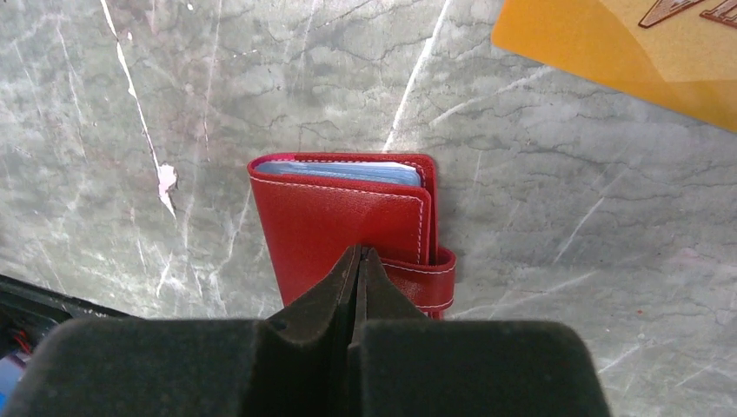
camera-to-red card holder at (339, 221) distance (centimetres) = 14.7
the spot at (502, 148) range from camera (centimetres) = 13.0
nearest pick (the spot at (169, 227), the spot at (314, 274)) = spot at (314, 274)
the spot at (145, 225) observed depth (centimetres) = 21.8
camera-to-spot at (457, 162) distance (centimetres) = 13.8
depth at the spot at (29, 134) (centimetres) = 21.1
